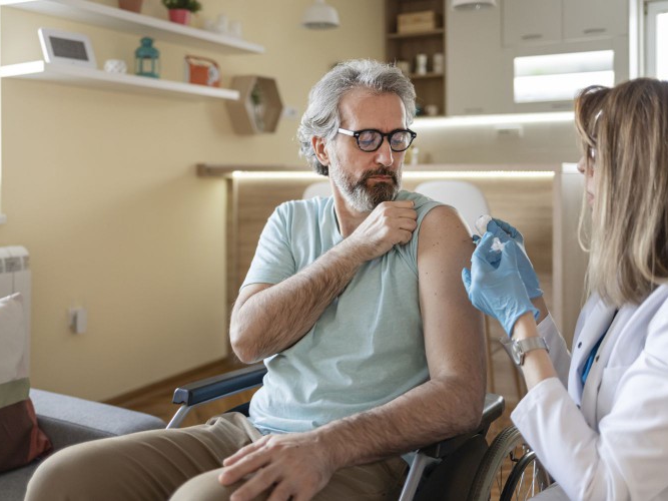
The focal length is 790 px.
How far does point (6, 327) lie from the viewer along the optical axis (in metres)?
1.93

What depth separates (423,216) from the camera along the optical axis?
1.62 m

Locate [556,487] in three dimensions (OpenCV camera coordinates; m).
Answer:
(0.37, 0.40, 1.32)

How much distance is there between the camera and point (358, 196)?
5.70ft

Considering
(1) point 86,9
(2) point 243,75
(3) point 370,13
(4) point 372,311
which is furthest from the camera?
(3) point 370,13

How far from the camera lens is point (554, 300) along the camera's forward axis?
11.5 ft

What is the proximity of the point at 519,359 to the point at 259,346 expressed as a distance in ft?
1.82

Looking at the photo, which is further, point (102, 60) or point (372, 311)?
point (102, 60)

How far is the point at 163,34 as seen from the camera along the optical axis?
12.4 feet

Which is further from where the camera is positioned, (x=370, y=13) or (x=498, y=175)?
(x=370, y=13)

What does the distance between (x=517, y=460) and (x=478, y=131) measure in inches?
192

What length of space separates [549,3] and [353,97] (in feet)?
14.5

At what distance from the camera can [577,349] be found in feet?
4.37

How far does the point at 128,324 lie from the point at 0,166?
106 centimetres

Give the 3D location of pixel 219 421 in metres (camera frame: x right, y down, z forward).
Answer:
(-0.23, 0.35, 1.60)

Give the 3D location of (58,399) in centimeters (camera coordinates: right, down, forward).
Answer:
(-71, 38, 203)

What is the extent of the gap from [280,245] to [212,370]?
2821mm

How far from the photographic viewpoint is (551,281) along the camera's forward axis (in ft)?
11.9

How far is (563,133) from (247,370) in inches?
180

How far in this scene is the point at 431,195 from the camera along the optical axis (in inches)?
135

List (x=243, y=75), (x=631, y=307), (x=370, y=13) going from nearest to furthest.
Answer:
(x=631, y=307) < (x=243, y=75) < (x=370, y=13)

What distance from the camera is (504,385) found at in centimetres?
382

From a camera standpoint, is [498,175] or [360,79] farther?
[498,175]
